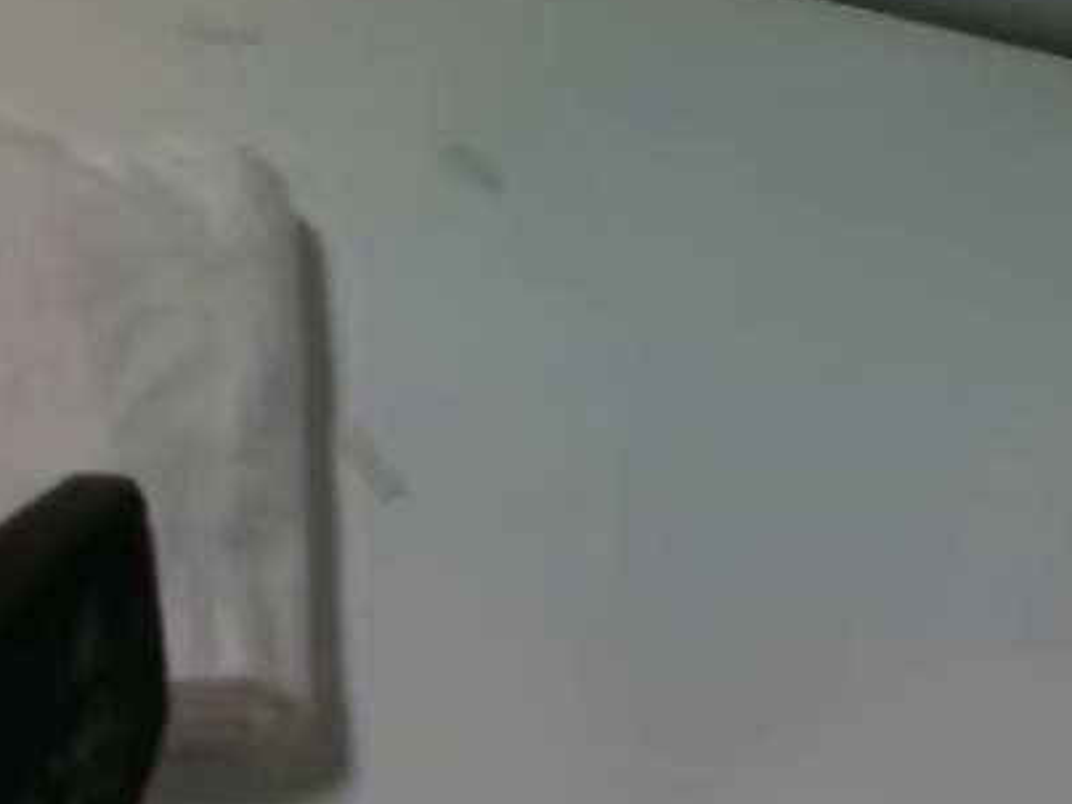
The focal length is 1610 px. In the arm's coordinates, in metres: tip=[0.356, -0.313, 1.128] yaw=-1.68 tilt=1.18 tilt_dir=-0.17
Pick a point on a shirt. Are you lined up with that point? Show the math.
Shirt: pixel (80, 386)
Spot straight below the gripper: below the image
Gap right in the image ≈ -0.142 m
Gap up in the image ≈ 0.253 m
Image right, in the arm's axes = (cos(yaw), sin(yaw)) = (cos(-1.68), sin(-1.68)) = (-0.109, -0.994)
Image up, in the arm's axes = (-sin(yaw), cos(yaw)) = (0.994, -0.109)
Move = gap right × image right + gap up × image up = -0.142 × (-0.109, -0.994) + 0.253 × (0.994, -0.109) = (0.267, 0.114) m
Goal = tip + move = (0.356, -0.313) + (0.267, 0.114) = (0.623, -0.199) m
Length of the move = √(0.267² + 0.114²) = 0.290 m
Lined up (within 0.02 m)? 0.290 ≥ 0.02, so no
